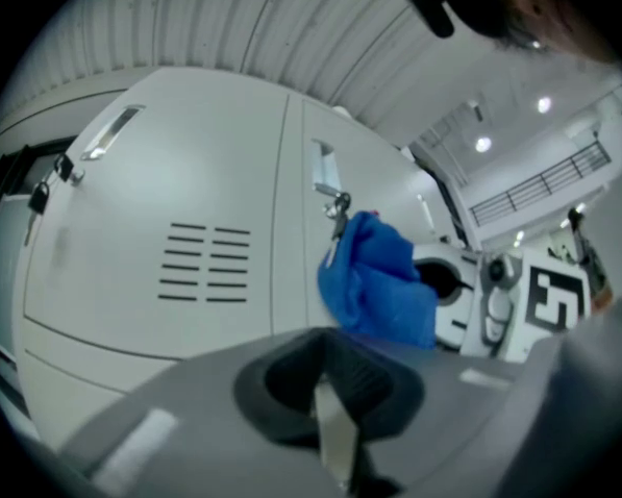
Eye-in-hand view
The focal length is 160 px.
pixel (391, 204) range from camera: 252 mm
pixel (231, 226) distance from viewpoint: 125 mm
camera-to-cloth located at (378, 279) distance: 110 mm
estimated depth of pixel (413, 218): 279 mm
pixel (457, 190) distance to camera: 3954 mm
front-most of pixel (250, 151), pixel (417, 149): Pixel (250, 151)
the cloth located at (378, 279) / pixel (391, 204) distance: 197 mm
